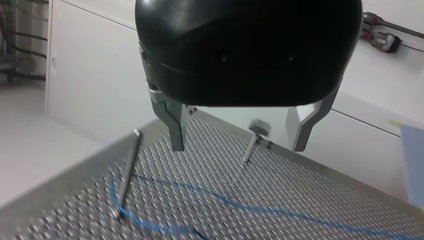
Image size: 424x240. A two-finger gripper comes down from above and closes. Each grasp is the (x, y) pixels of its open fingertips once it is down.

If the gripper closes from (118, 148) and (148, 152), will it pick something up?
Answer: Yes

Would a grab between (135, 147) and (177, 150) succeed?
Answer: No

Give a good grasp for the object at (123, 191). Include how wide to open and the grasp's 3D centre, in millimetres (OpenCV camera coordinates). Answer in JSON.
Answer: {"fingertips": [[110, 147], [155, 151]], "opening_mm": 60, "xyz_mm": [-110, 27, 409]}

